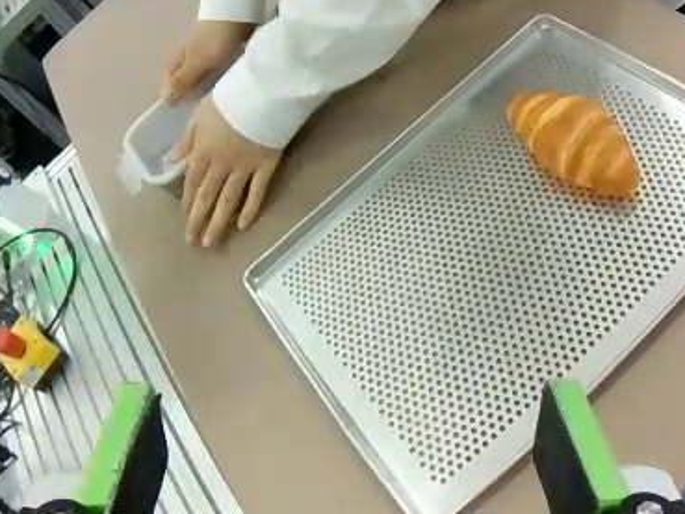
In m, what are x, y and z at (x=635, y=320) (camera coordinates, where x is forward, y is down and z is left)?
(0.461, 0.049, -0.214)

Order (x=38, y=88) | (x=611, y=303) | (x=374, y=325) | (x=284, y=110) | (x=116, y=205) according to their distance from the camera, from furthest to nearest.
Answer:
(x=38, y=88)
(x=116, y=205)
(x=284, y=110)
(x=374, y=325)
(x=611, y=303)

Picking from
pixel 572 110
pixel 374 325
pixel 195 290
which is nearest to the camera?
pixel 572 110

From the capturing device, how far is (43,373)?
893 mm

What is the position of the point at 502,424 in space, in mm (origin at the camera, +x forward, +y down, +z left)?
(471, 123, -115)

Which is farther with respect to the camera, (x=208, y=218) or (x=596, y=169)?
(x=208, y=218)

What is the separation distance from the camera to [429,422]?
19.62 inches

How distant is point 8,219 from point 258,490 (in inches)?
29.15

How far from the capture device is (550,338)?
0.487m

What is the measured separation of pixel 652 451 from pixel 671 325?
94 millimetres

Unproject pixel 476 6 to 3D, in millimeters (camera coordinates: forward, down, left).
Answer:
(697, -275, -148)

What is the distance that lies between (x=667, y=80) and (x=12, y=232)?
99.1 cm

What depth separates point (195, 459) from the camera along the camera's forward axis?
29.46 inches

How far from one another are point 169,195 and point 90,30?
54.1 centimetres

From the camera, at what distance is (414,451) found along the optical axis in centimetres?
49.1

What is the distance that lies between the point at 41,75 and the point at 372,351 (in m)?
2.147

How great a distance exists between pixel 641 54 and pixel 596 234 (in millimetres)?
198

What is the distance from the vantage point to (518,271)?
52.6cm

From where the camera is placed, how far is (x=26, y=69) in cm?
218.7

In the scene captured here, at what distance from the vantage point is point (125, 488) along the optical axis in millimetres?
107

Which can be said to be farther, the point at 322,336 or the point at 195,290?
the point at 195,290

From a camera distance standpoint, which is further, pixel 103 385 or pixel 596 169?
pixel 103 385

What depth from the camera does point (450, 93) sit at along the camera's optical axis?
24.93 inches
